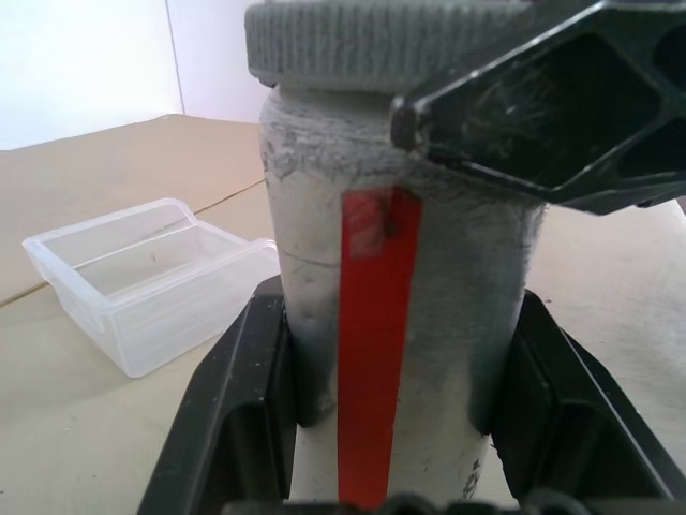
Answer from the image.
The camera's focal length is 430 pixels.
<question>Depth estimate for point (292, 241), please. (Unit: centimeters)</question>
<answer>6.3</answer>
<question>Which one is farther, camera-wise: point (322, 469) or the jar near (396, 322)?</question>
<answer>point (322, 469)</answer>
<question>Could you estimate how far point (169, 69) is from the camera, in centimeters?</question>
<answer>77.3</answer>
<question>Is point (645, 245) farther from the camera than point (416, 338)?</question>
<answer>yes</answer>
